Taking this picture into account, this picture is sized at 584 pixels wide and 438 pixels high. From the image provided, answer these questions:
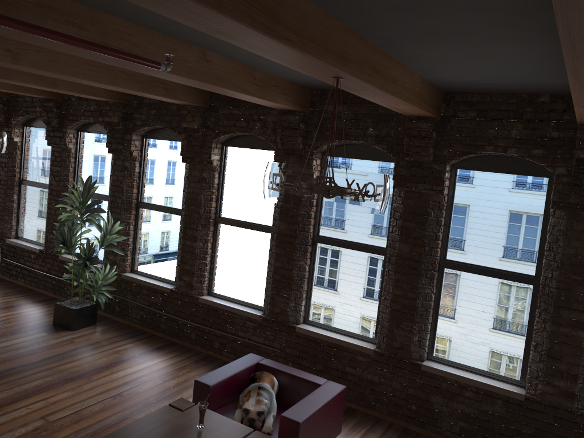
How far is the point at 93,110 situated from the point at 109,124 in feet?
1.89

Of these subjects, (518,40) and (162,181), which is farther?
(162,181)

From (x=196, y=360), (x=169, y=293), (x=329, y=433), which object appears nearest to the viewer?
(x=329, y=433)

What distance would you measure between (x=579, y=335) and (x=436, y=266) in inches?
53.2

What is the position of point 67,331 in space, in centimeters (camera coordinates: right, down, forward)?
(-299, 181, 671)

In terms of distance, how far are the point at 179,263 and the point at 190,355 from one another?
118 centimetres

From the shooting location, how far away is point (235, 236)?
21.2 ft

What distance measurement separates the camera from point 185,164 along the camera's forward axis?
6.75 meters

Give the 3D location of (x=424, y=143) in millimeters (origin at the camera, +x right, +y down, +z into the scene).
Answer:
(1266, -499, 4824)

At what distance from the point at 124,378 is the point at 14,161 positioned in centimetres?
507

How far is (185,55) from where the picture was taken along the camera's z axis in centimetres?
391

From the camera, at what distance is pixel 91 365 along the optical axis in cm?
579

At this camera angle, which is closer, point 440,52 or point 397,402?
point 440,52

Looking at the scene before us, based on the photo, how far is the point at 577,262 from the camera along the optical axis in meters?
4.37

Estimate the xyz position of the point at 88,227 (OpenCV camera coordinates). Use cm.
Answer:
(-320, 50, 793)

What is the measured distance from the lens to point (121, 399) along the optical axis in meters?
5.10

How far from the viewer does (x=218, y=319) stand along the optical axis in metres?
6.39

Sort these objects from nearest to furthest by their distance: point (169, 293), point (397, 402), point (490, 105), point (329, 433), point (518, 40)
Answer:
point (518, 40) < point (329, 433) < point (490, 105) < point (397, 402) < point (169, 293)

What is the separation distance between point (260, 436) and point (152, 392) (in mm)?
2054

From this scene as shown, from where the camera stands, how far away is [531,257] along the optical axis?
4.73m

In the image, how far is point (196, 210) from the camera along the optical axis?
6.57 meters

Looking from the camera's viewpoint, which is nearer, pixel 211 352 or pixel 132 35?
pixel 132 35

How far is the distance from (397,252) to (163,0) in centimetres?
387
